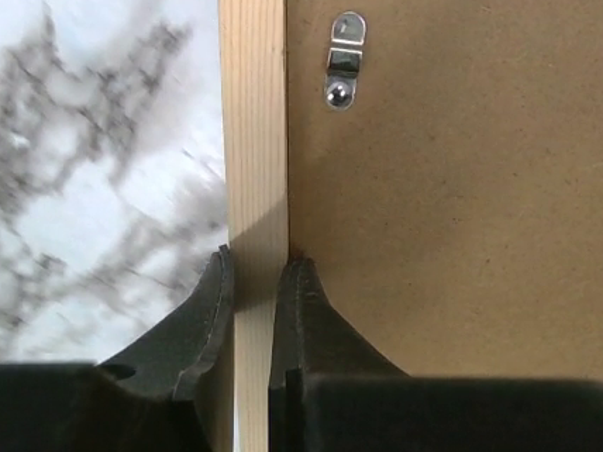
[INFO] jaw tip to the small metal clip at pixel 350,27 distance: 68 millimetres
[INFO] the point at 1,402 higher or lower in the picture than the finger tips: lower
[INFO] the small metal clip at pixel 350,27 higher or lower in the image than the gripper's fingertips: higher
